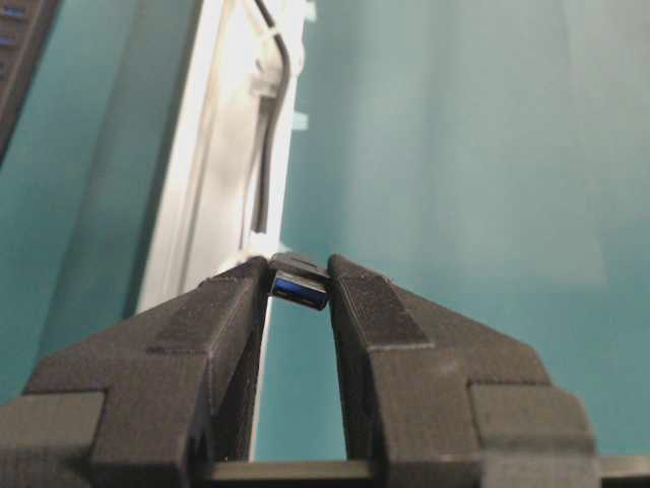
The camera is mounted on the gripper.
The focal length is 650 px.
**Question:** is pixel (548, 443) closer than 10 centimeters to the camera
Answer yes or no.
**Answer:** Yes

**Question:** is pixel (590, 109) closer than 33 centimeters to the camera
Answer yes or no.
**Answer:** No

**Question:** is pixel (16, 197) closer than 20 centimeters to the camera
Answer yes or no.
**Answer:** No

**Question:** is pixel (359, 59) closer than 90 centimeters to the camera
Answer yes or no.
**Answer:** Yes

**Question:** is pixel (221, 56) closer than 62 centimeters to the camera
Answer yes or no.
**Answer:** Yes

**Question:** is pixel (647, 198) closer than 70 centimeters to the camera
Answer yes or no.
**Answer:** Yes

